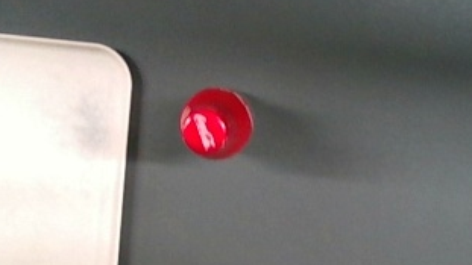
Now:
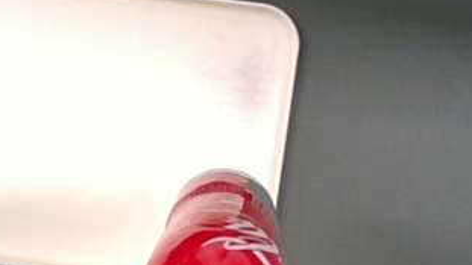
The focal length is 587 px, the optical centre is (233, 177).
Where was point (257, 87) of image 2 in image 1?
[95, 125]
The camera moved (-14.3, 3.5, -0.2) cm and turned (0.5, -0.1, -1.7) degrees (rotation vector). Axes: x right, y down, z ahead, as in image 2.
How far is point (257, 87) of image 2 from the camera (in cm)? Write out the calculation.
Match in image 1: (95, 125)
Lens distortion: small
Corrected for the turn = (95, 125) rotated by (-0.5, 0.1, 1.7) degrees = (98, 126)
Parallax in x = 98 - 257 = -159 px
Pixels from centre = 98 - 233 = -135 px
Depth = (focal length * move right - pixels from centre * move ahead) / parallax = (587 * (-14.3) - (-135) * (-0.2)) / (-159) = (-8394.1 - 27) / (-159) = -8421.1 / (-159) = 53.0 cm
